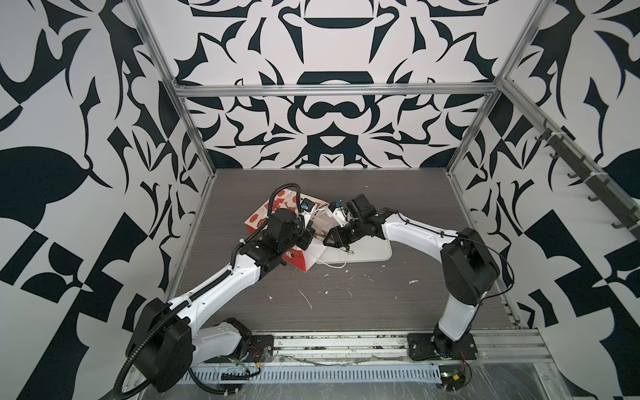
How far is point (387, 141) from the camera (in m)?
1.18
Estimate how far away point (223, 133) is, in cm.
111.3
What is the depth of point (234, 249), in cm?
58.3
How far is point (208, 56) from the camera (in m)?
0.88
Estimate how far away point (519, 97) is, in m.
0.83
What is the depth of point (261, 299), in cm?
85.0
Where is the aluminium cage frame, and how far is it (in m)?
(494, 88), 0.937 m
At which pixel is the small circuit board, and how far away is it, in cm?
(451, 375), 71.8 cm
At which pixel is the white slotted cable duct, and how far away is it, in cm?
(203, 375), 71.2 cm
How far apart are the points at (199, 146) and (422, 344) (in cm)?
114.1
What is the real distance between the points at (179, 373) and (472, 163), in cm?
123.1
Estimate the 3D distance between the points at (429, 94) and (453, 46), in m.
0.18
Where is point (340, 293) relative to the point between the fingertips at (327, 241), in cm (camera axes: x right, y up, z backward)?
4.3, -17.3, 1.8
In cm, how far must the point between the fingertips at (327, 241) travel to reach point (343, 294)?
18.6
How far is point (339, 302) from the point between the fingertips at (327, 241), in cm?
20.5
